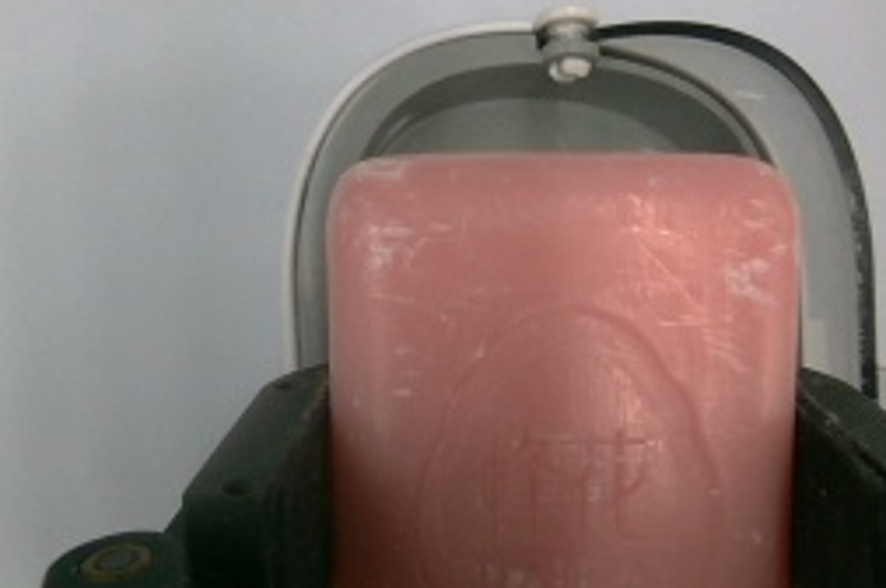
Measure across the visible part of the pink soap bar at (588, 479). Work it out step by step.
Actual size ≈ 4.4 cm
Edge pixels: (334, 479), (789, 479)
Size in pixels = 789 - 334 = 455 px
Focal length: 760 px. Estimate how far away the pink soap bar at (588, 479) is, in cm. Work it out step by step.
Distance = focal length * actual size / size in pixels = 760 * 4.4 / 455 = 7.3 cm
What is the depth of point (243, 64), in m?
0.165
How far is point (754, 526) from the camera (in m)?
0.071
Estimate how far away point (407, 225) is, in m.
0.069
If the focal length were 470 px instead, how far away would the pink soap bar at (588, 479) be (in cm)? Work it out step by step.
Distance = focal length * actual size / size in pixels = 470 * 4.4 / 455 = 4.5 cm
